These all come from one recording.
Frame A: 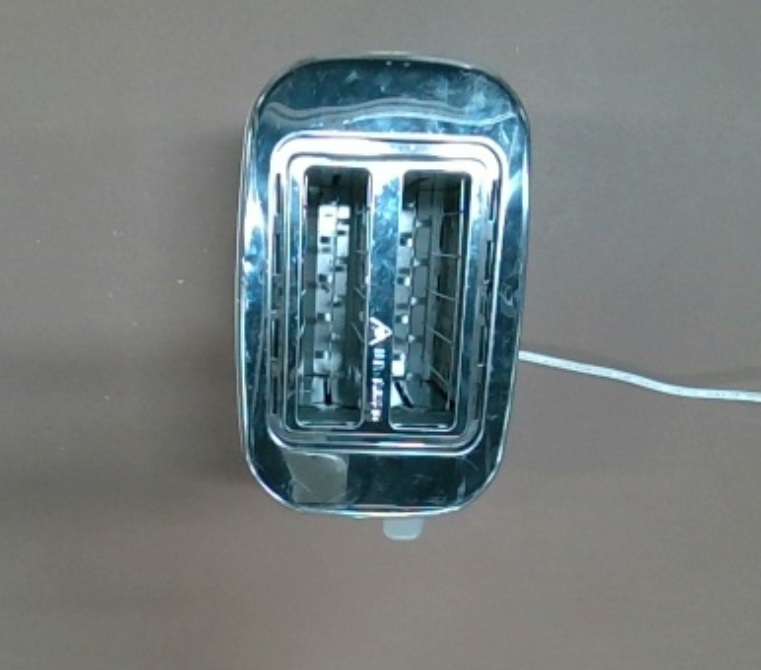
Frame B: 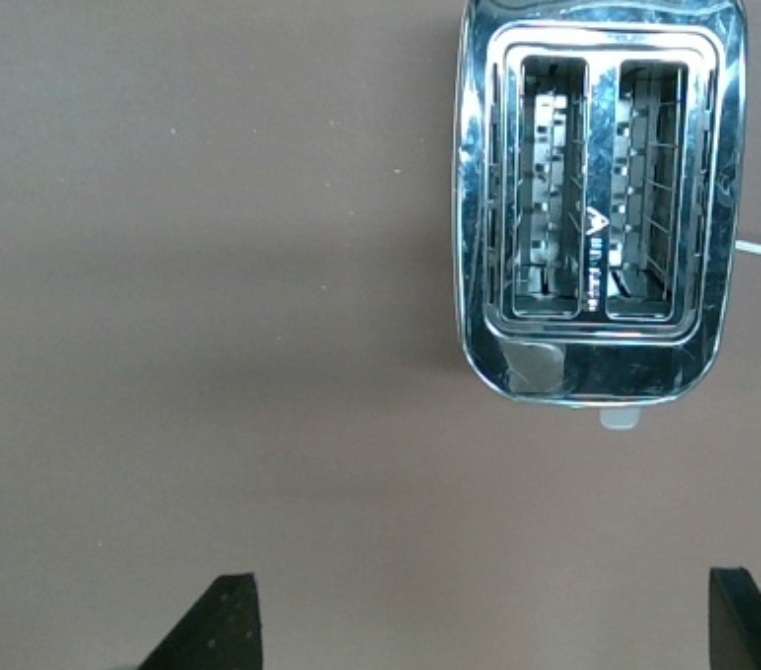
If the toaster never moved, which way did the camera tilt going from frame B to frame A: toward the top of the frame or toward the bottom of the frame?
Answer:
Toward the top of the frame.
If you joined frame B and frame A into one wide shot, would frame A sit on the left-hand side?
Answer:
No.
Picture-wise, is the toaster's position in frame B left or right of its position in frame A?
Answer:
Right.
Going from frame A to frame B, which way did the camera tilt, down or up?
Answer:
Down.
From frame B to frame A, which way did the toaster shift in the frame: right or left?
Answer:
Left.
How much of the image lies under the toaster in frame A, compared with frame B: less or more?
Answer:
Less.
